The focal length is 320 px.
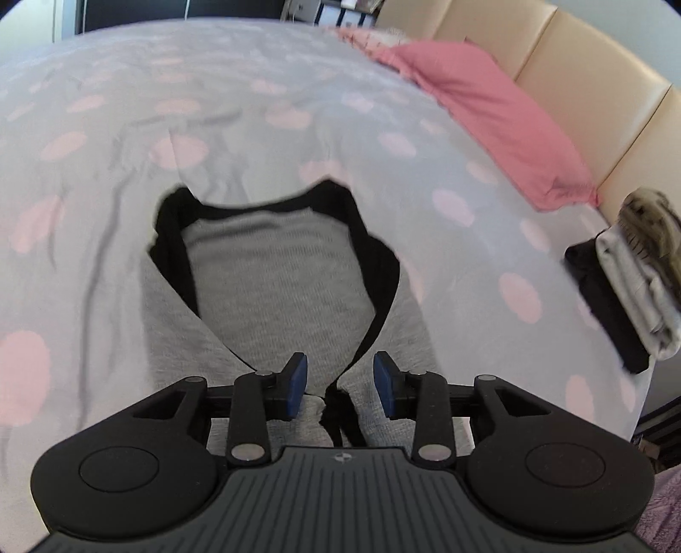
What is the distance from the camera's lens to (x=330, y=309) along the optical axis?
0.25 m

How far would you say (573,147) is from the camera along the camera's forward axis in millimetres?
653

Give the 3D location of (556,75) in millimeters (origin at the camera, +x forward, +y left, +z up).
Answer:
(700, -702, 682)

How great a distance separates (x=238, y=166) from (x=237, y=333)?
0.670 ft

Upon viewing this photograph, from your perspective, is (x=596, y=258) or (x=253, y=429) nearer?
(x=253, y=429)

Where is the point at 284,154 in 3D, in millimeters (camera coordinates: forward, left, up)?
(363, 72, 156)

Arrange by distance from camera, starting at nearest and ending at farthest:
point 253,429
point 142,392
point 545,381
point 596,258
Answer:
1. point 253,429
2. point 142,392
3. point 545,381
4. point 596,258

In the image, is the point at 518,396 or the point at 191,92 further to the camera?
the point at 191,92

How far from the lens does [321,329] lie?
0.778 feet

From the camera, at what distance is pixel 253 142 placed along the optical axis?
1.184ft

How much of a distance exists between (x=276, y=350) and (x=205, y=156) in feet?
0.80

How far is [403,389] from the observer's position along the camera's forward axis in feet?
0.32

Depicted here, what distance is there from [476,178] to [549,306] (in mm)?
265

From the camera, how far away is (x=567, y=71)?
0.66m

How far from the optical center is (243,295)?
0.759 feet

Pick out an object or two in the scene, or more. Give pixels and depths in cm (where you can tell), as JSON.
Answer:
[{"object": "pink pillow", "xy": [489, 98], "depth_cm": 68.1}, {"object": "cream headboard", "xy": [596, 85]}, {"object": "pale grey duvet", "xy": [298, 85], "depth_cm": 52.6}]

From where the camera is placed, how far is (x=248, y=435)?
6.4cm

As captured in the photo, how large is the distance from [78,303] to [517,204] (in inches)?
24.85
